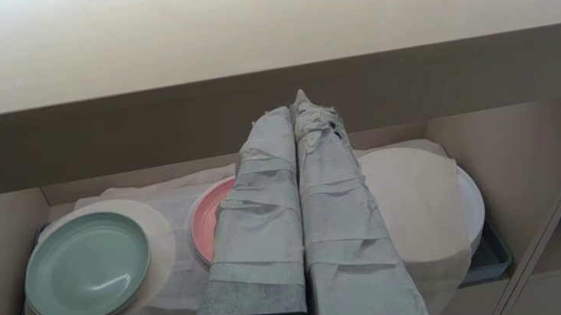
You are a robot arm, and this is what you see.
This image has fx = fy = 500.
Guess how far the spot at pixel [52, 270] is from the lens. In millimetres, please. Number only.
749
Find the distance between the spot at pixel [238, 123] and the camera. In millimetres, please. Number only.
450
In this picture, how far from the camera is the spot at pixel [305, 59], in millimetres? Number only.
426
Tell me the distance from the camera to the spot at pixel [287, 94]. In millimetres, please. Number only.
441
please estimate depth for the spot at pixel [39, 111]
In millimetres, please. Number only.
399
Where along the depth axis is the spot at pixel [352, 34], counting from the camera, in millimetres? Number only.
454
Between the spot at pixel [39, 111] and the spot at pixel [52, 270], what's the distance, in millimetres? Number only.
439
